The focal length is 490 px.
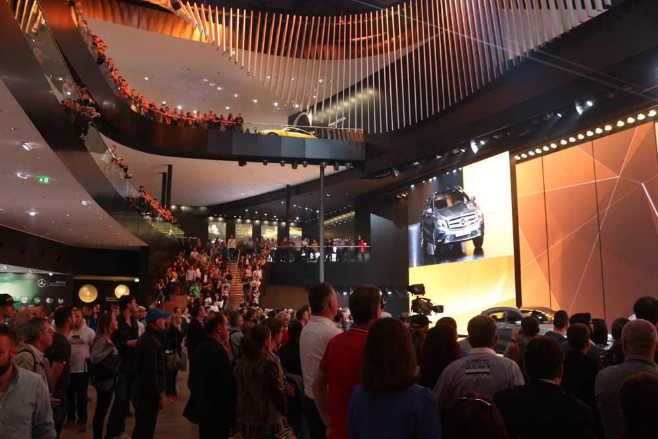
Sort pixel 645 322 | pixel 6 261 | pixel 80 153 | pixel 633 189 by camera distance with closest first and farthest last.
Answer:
pixel 645 322
pixel 80 153
pixel 633 189
pixel 6 261

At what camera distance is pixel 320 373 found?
2572mm

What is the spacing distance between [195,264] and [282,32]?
1049 centimetres

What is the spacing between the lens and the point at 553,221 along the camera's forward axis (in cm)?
1372

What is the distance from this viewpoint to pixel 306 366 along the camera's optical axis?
306 centimetres

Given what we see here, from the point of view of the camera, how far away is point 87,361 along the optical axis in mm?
5238

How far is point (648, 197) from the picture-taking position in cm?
1128

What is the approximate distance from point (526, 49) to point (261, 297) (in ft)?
49.8

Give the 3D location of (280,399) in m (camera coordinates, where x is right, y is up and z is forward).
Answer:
(-0.33, -1.21, 3.28)

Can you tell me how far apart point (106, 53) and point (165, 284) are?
897 centimetres

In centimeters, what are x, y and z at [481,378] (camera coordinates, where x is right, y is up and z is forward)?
(81, -85, 259)

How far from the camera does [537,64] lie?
1277 centimetres

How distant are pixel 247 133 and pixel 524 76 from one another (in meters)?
10.5

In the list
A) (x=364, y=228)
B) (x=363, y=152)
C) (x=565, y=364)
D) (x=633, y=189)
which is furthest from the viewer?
(x=364, y=228)

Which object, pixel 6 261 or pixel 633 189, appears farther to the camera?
pixel 6 261

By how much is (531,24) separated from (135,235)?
13.7m

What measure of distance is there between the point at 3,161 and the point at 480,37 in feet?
31.4

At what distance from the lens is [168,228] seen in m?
20.7

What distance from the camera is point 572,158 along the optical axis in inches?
523

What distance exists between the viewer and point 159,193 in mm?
26250

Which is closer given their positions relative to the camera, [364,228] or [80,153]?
[80,153]

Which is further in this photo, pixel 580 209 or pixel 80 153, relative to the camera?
pixel 580 209

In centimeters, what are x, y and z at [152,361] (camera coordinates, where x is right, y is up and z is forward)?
(-155, -125, 427)
